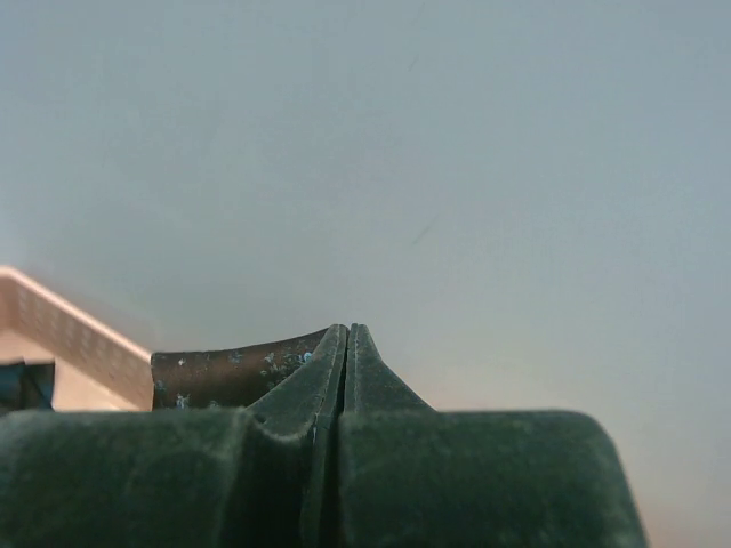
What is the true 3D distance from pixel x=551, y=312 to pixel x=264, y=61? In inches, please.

about 8.7 inches

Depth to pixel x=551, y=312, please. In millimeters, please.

about 281 millimeters

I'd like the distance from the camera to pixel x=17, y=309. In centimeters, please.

about 37.4 centimeters

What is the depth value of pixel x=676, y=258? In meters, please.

about 0.247 meters

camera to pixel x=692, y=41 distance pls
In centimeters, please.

about 19.6 centimeters

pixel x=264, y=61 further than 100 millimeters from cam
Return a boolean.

true

